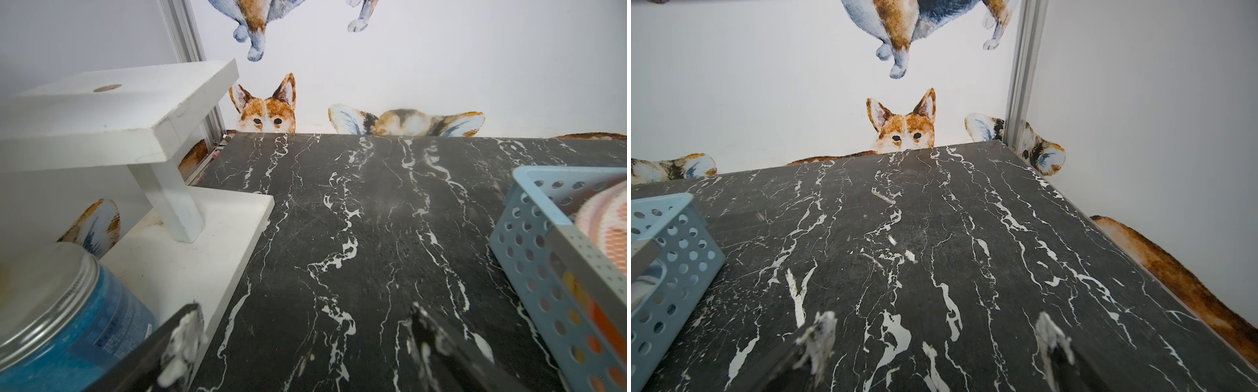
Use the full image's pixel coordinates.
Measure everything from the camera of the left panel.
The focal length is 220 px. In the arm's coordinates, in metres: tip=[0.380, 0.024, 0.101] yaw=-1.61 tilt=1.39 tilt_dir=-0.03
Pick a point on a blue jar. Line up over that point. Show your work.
Blue jar: pixel (68, 311)
Where the gripper would land: (313, 385)
Offset right in the image ≈ -0.116 m
Offset up in the image ≈ 0.007 m
Image right, in the arm's axes = (cos(yaw), sin(yaw)) = (cos(-1.61), sin(-1.61)) = (-0.039, -0.999)
Image up, in the arm's axes = (-sin(yaw), cos(yaw)) = (0.999, -0.039)
Move = offset right × image right + offset up × image up = -0.116 × (-0.039, -0.999) + 0.007 × (0.999, -0.039) = (0.012, 0.116) m
Target = tip + move = (0.380, 0.024) + (0.012, 0.116) = (0.392, 0.140) m
Distance to move = √(0.012² + 0.116²) = 0.117 m
Lined up already (within 0.02 m)? 0.117 ≥ 0.02, so no
